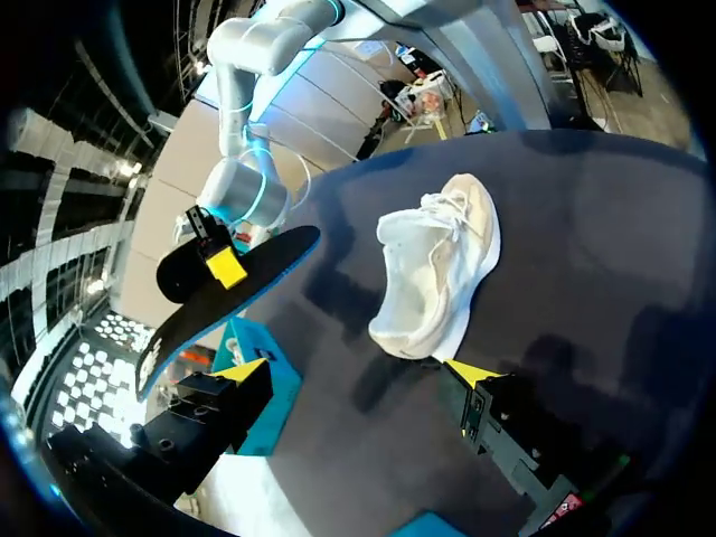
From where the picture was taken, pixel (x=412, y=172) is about 20 inches away.
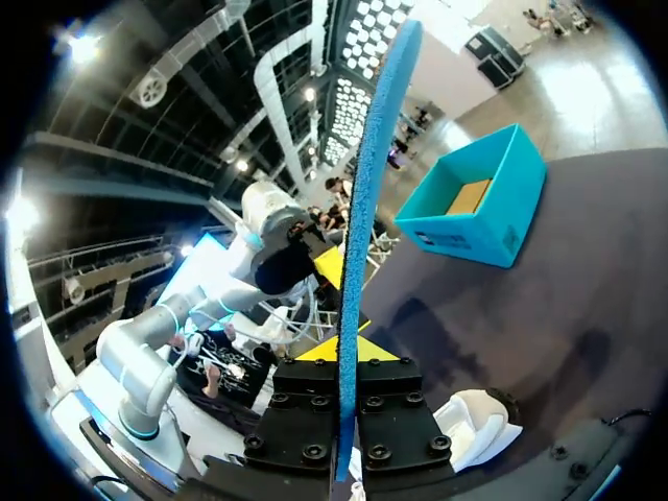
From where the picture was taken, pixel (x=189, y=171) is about 182 inches away.
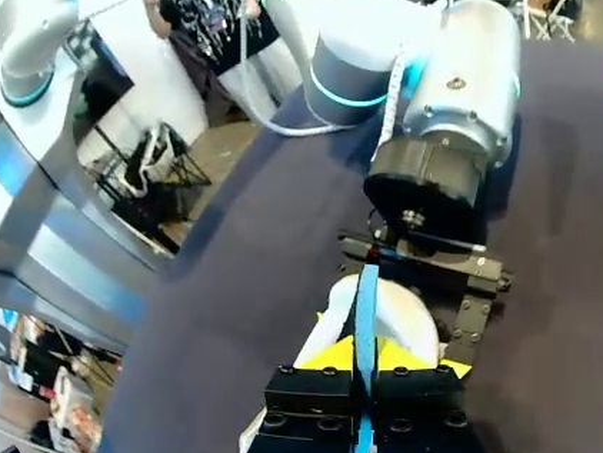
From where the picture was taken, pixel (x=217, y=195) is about 20 inches away.
